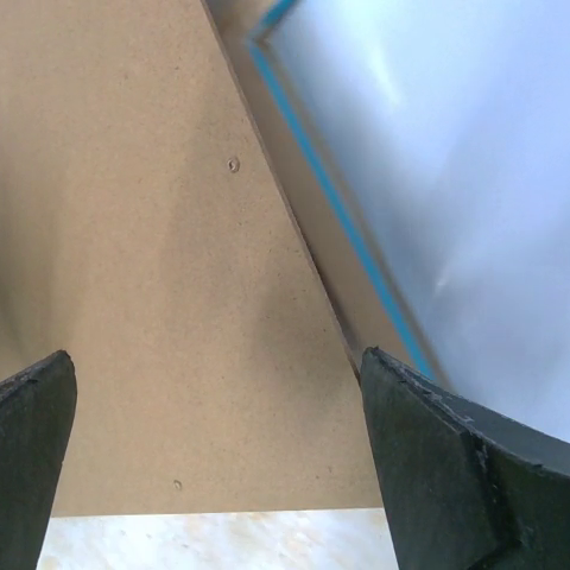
[request] How far is the brown backing board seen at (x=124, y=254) from my fingertips? Round it. Reply in plain English.
[reply] Straight-line range from the fingertips to the brown backing board: 11 cm.
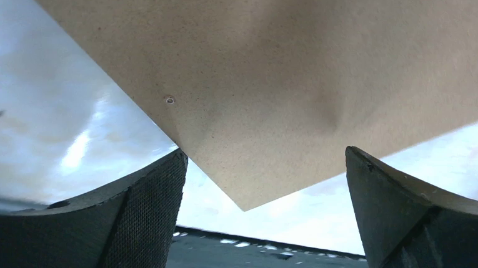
[request] How far is the brown backing board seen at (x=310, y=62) from my fingertips? Round it. Reply in plain English.
[reply] Straight-line range from the fingertips to the brown backing board: 6 cm.
